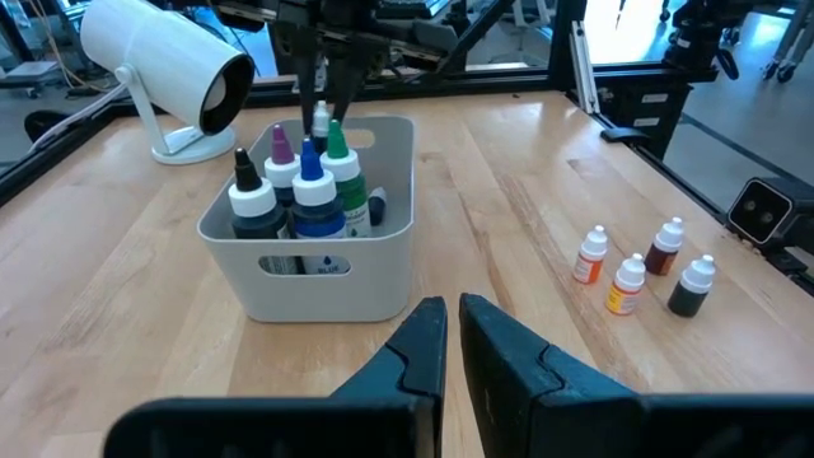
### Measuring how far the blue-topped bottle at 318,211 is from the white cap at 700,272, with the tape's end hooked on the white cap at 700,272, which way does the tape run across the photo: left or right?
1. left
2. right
1

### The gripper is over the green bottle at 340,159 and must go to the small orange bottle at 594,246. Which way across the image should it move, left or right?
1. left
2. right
2

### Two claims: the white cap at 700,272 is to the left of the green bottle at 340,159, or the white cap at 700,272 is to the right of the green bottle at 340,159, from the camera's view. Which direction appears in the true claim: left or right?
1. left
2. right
2

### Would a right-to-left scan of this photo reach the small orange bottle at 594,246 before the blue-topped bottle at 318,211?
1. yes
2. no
1

